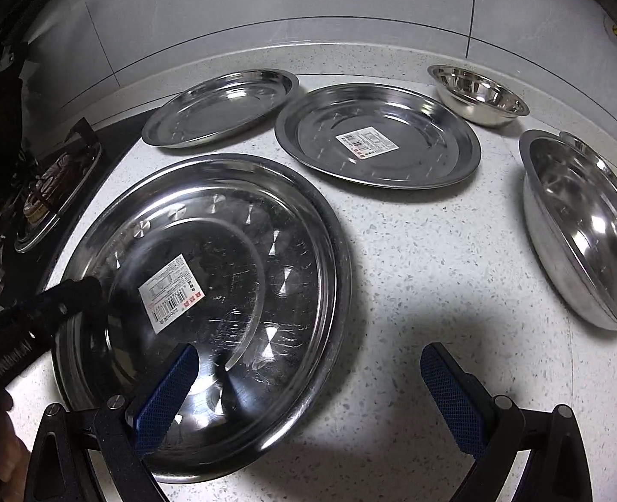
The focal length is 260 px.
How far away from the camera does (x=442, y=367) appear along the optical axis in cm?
8.0

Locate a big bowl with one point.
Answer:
(584, 229)

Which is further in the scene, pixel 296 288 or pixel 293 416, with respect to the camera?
pixel 296 288

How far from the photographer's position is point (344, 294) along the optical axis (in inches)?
4.77

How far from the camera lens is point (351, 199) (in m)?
0.171

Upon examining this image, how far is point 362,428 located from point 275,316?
70 mm

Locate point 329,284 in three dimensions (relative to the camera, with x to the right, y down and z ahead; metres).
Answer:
(0.010, 0.016, 0.128)

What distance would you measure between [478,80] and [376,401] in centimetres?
36.0

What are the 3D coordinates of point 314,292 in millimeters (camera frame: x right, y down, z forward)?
(3, 21, 132)

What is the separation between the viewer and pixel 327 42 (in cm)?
26.4

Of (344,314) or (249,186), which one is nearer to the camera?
(344,314)

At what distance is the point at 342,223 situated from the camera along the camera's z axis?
16.0cm

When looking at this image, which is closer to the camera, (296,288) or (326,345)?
(326,345)

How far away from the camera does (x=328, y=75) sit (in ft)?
0.981

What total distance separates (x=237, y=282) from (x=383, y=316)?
80mm

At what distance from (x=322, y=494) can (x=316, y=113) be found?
0.282m

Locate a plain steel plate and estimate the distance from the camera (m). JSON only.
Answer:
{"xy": [219, 105], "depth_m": 0.280}

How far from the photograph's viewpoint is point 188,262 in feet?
0.506

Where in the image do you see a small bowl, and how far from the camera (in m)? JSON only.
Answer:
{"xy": [477, 92], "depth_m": 0.234}

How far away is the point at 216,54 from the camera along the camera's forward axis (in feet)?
0.957

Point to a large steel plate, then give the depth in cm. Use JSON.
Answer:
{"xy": [236, 306], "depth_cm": 13.5}

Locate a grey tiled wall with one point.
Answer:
(348, 19)
